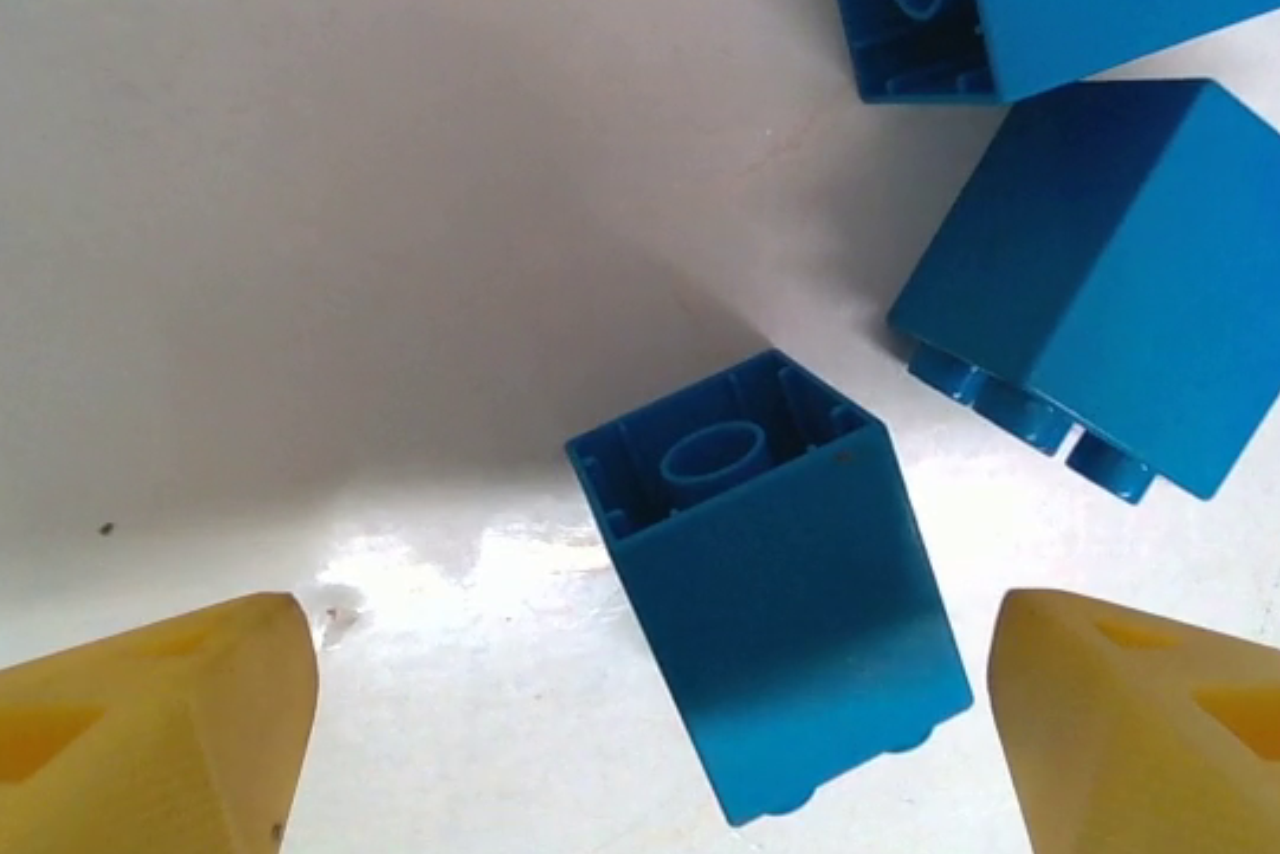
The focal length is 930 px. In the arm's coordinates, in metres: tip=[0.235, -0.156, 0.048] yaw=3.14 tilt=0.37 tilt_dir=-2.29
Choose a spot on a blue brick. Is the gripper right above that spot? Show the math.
Blue brick: pixel (746, 497)
Going straight down, the gripper lands at: (646, 632)
Offset right in the image ≈ 0.011 m
Offset up in the image ≈ 0.014 m
Image right, in the arm's axes = (cos(yaw), sin(yaw)) = (cos(3.14), sin(3.14)) = (-1.000, 0.002)
Image up, in the arm's axes = (-sin(yaw), cos(yaw)) = (-0.002, -1.000)
Move = offset right × image right + offset up × image up = 0.011 × (-1.000, 0.002) + 0.014 × (-0.002, -1.000) = (-0.011, -0.014) m
Target = tip + move = (0.235, -0.156) + (-0.011, -0.014) = (0.224, -0.170) m
Length of the move = √((-0.011)² + (-0.014)²) = 0.018 m
Lined up (within 0.02 m)? 0.018 < 0.02, so yes
